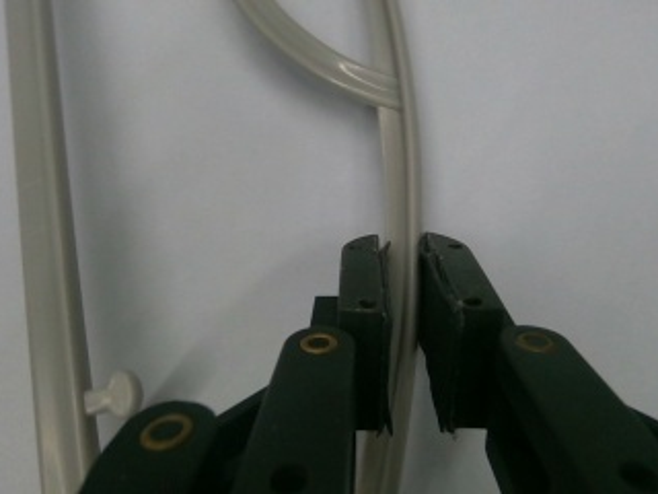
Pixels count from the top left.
- Depth of the point at (434,202) from the viewer?
1: 19 cm 2: 35 cm 3: 11 cm
- 3
- Need depth of the point at (229,328) from the camera.
1: 2 cm 2: 11 cm 3: 4 cm 4: 7 cm
- 2
- Can you tell me whether the point at (488,400) or the point at (340,233) is closer to the camera?
1: the point at (340,233) 2: the point at (488,400)
- 2
- What distance separates the point at (595,198) from the camera?
1: 3 cm 2: 1 cm 3: 6 cm 4: 11 cm
- 4
- please estimate depth for the point at (107,81)
1: 13 cm 2: 25 cm
- 1
- Guess how far the point at (7,410) is from the lens.
1: 11 cm 2: 21 cm
- 1
- How far is it from the point at (488,400) over to the point at (595,198)?
1: 7 cm 2: 3 cm
- 1
